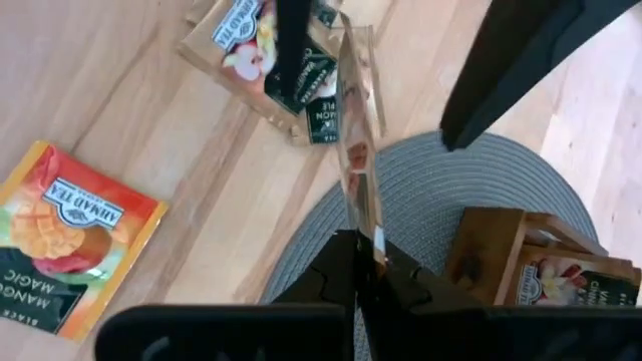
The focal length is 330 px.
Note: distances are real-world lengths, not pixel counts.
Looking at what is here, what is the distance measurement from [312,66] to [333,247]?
0.477 feet

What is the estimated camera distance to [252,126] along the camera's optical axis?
0.20 metres

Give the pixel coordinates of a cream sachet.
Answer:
[358,150]

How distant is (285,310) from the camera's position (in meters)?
0.04

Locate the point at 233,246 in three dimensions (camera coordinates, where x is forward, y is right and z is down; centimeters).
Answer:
(18.8, -5.2, 3.7)

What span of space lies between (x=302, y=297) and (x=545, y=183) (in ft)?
1.03

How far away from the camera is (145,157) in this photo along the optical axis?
0.17 metres

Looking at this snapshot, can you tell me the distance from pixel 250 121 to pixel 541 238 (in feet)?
0.71

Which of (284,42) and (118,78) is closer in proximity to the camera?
(284,42)

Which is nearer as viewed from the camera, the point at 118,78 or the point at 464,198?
the point at 118,78

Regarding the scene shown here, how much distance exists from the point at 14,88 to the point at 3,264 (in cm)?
8.0

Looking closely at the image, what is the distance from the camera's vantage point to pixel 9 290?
5.67 inches

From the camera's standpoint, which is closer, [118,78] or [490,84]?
[490,84]

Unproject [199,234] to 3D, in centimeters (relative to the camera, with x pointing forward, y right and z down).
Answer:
(18.1, -6.9, 2.9)

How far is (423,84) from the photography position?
0.24 m

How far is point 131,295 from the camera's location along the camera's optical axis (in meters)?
0.17

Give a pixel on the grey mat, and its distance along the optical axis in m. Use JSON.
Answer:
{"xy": [440, 210], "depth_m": 0.249}

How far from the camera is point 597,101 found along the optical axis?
13.16 inches

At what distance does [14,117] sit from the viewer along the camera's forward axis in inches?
5.90
